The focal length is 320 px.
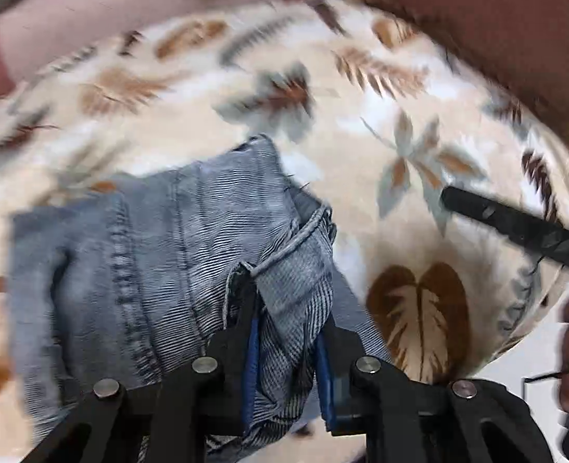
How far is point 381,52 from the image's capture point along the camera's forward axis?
0.45 metres

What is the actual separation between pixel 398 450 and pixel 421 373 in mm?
187

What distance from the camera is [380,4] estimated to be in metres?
0.54

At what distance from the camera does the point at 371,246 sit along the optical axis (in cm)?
25.1

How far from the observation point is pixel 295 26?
48.5cm

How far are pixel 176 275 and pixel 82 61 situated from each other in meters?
0.55

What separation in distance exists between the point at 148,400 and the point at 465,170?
0.34 metres

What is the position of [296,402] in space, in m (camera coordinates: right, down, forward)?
(0.005, 0.068, 0.115)

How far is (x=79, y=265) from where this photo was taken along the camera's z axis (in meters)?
0.15

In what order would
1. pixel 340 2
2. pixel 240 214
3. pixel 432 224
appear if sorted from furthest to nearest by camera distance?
pixel 340 2 → pixel 432 224 → pixel 240 214

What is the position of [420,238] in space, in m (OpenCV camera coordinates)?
(0.116, 0.007, 0.256)

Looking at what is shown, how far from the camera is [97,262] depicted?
0.15 m

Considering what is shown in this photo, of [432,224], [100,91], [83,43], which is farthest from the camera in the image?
[83,43]

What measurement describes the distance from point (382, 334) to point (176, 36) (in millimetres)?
562

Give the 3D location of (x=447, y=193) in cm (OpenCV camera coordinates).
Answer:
(10.1, -2.3, 17.8)

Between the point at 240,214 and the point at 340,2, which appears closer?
the point at 240,214

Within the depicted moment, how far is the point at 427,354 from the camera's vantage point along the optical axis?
0.21 m

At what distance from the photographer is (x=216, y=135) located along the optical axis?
12.65 inches

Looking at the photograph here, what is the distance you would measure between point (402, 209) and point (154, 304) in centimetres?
22.0

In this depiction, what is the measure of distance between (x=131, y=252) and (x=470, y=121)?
41.5 centimetres

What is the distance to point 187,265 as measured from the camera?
0.466 ft

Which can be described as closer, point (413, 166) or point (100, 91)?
point (413, 166)

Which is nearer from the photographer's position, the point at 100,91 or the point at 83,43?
the point at 100,91
